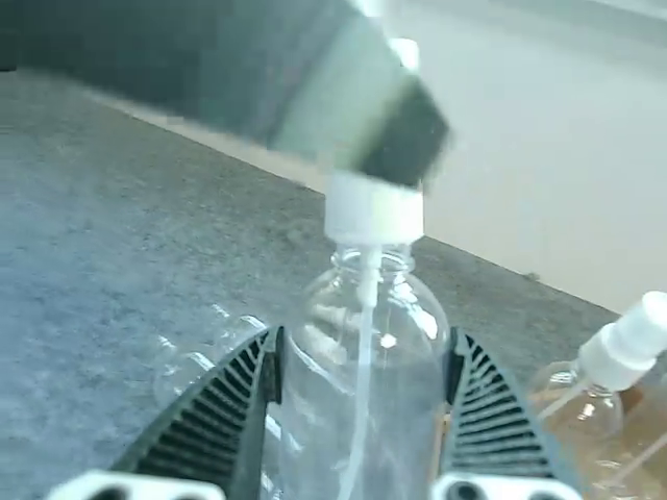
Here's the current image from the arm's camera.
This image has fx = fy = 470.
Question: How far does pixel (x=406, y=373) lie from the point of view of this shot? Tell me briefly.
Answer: Around 118 millimetres.

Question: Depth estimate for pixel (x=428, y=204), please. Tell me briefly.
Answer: Pixel (x=428, y=204) sits about 487 millimetres away.

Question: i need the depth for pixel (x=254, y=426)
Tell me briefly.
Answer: 97 millimetres.

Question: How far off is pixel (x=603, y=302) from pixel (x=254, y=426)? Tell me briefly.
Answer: Looks like 441 millimetres.

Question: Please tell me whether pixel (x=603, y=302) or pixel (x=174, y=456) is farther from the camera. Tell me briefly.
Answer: It would be pixel (x=603, y=302).

